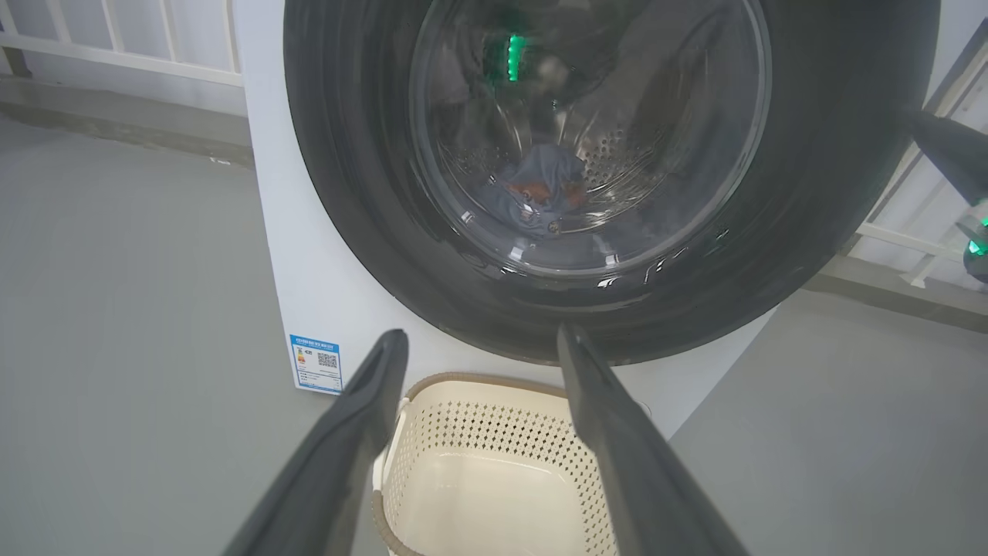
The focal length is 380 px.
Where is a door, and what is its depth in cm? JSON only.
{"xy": [347, 154], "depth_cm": 32.2}
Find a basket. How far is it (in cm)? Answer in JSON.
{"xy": [495, 432], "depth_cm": 53.3}
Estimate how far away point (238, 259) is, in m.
0.769
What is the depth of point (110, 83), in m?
1.051
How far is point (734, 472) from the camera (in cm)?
58.1
